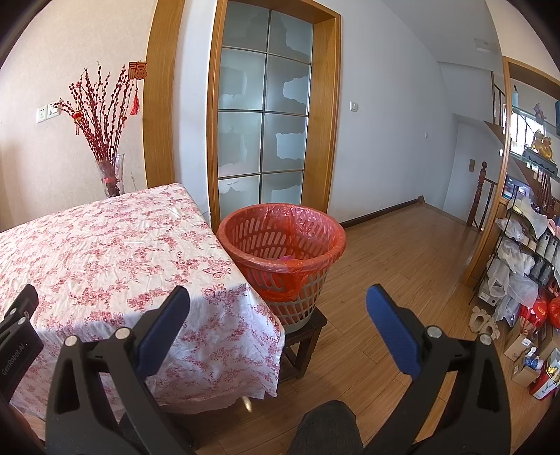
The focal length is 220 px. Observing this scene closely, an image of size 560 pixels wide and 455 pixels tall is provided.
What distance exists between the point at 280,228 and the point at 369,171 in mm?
1855

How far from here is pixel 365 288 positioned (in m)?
1.369

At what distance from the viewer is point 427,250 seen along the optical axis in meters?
1.870

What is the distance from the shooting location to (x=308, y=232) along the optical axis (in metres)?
0.592

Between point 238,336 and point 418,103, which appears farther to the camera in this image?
point 418,103

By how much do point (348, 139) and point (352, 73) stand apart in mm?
635

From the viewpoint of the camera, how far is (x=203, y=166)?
115.7 cm

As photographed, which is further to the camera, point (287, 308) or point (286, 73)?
point (286, 73)

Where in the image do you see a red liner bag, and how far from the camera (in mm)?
[284, 245], 636 mm

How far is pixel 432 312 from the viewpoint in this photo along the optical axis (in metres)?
1.119

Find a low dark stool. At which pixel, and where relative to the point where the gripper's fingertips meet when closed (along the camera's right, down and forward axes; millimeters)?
(305,336), offset (75, 276, 435)

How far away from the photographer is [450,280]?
4.646 ft

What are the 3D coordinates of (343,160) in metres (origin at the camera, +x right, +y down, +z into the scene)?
(0.583, -0.611, 1.794)

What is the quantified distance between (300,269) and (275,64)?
168.9 centimetres

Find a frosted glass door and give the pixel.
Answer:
(263,140)

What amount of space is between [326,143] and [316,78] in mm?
608

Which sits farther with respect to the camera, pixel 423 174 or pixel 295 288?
pixel 423 174

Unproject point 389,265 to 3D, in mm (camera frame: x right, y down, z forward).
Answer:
(932, 313, 1615)

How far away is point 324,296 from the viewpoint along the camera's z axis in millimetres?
1300

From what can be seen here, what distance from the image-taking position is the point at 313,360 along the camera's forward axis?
2.913 feet
